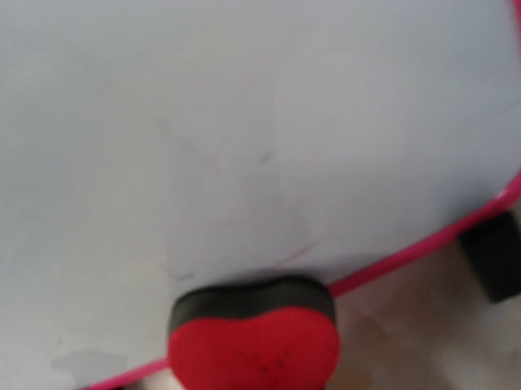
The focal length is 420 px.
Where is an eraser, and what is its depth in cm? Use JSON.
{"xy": [254, 345], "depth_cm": 8.0}
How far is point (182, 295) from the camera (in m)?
0.10
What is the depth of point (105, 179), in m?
0.08
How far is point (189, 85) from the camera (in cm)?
6.9
